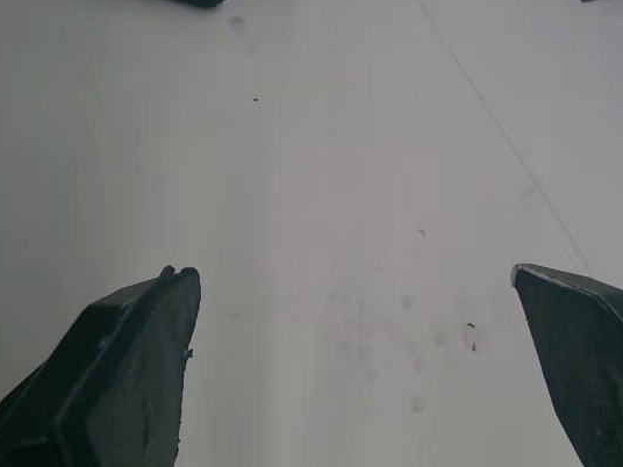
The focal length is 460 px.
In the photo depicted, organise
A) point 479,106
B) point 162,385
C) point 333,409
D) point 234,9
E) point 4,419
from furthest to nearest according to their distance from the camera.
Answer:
point 479,106
point 234,9
point 333,409
point 162,385
point 4,419

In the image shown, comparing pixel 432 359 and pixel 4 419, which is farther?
pixel 432 359

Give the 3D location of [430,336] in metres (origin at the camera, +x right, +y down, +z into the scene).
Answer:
(0.061, 0.053, 0.233)

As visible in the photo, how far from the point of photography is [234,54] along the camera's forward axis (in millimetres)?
244

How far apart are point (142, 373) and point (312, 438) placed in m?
0.139

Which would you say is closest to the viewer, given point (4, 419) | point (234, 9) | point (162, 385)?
point (4, 419)

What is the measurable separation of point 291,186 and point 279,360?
85 millimetres

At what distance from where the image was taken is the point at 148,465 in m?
0.069

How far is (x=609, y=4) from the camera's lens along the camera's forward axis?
45.8 centimetres

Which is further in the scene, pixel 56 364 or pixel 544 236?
pixel 544 236

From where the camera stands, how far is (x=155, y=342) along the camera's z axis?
0.075m

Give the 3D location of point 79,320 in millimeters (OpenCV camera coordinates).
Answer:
(-34, 13, 69)

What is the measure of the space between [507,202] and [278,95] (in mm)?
161

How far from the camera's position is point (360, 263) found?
0.761 ft

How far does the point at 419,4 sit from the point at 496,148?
0.121 meters

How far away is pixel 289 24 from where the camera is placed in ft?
0.875

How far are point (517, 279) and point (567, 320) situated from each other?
0.069 ft

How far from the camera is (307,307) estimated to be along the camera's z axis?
0.694ft

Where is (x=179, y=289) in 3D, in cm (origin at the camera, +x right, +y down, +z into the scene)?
(-2.6, 1.1, 9.0)

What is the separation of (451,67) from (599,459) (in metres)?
0.294

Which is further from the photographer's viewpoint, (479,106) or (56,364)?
(479,106)

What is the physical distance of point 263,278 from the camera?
0.207 m

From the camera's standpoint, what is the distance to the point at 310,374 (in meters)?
0.201
